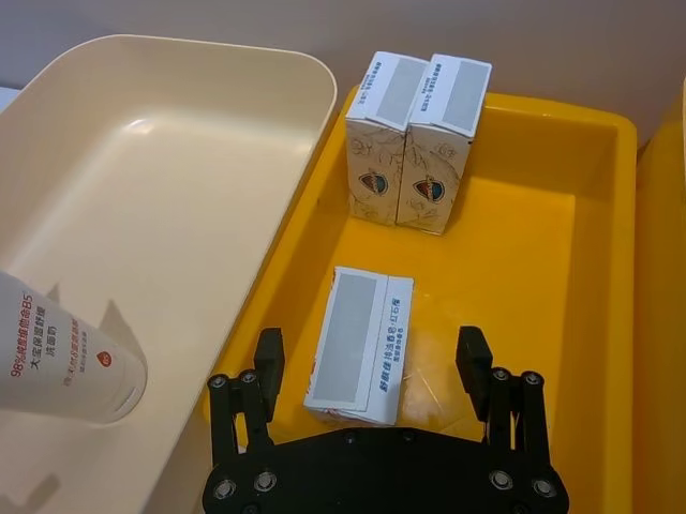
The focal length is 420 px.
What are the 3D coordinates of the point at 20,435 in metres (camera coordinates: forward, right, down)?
(0.268, -0.208, 0.115)

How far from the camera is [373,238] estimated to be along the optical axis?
1.011ft

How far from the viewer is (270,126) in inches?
14.47

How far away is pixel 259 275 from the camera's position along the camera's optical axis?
219 mm

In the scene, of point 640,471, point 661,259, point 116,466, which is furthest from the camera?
point 116,466

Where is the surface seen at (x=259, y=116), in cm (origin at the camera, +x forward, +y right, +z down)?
(36.5, -7.4, -12.2)

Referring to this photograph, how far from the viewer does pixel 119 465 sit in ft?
0.82

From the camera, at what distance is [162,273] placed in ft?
1.04

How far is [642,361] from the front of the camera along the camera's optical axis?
7.02 inches

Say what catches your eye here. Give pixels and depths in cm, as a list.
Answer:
- small yellow bin (558,246): 29.0 cm

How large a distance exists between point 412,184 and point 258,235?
127 millimetres

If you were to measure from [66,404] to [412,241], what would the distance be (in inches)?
9.03

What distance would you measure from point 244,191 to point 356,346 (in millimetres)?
221

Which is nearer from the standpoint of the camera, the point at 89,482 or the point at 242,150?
the point at 89,482

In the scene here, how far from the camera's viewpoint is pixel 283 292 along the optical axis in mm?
229

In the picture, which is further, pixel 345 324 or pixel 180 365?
pixel 180 365

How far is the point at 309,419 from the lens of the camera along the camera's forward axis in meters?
0.25

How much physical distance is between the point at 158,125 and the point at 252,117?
10.0cm
